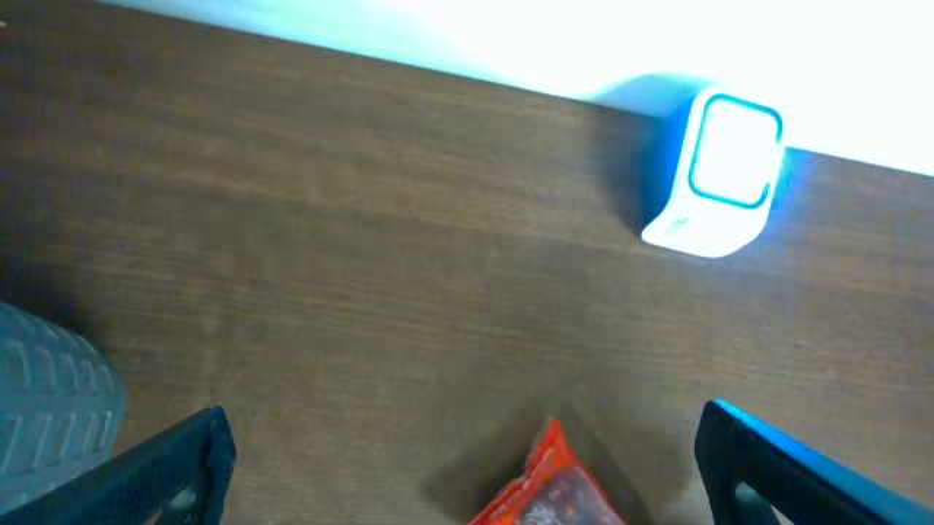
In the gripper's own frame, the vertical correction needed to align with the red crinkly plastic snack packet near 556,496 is 22 cm down.
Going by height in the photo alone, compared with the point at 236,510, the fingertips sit higher.
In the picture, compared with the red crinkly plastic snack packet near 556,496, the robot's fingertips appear higher.
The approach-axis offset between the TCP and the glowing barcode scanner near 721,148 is 32 cm.
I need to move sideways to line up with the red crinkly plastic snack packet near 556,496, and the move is 6 cm right.
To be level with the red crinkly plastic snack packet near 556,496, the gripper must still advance 15 cm.
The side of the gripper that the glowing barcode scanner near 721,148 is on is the right.
